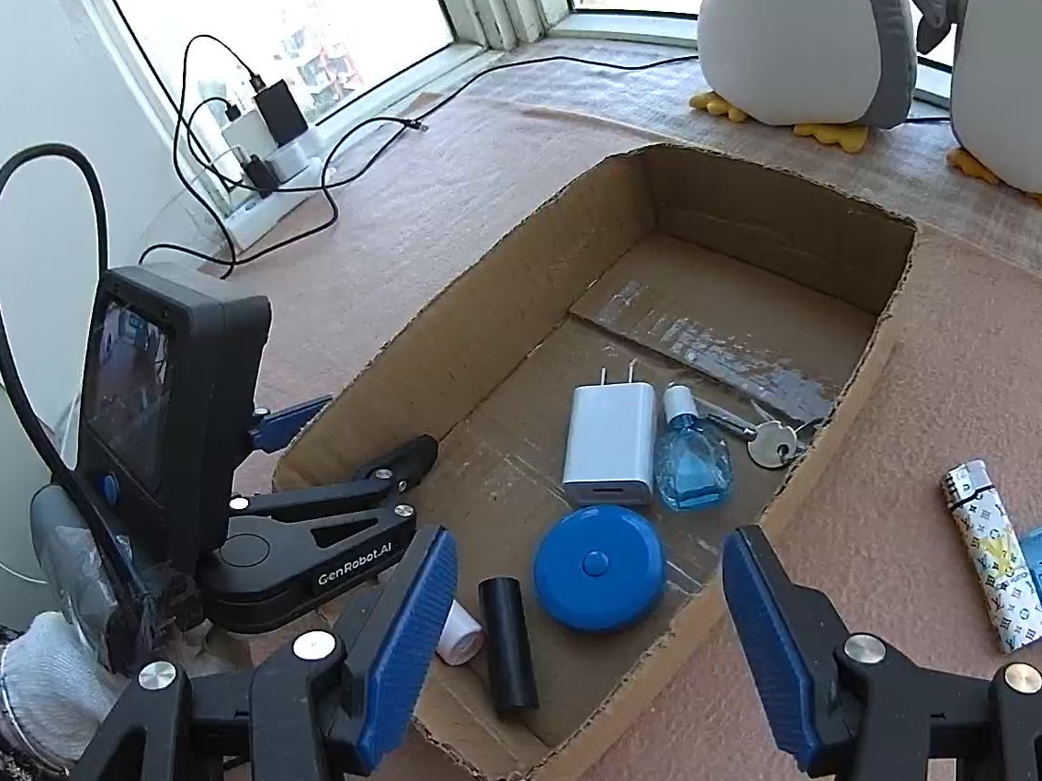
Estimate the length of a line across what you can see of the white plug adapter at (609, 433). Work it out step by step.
True size ~ 3.5 cm
Opposite edges: (569, 431), (654, 436)
Size in pixels = sqrt((654 - 569)**2 + (436 - 431)**2) = 85 px
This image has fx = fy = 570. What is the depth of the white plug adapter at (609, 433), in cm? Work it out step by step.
Distance = focal length * true size / size in pixels = 570 * 3.5 / 85 = 23.5 cm
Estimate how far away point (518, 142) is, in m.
0.45
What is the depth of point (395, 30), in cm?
57.6
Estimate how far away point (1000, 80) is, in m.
0.25
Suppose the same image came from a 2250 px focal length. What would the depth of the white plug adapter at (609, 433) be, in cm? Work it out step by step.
Distance = focal length * true size / size in pixels = 2250 * 3.5 / 85 = 92.6 cm
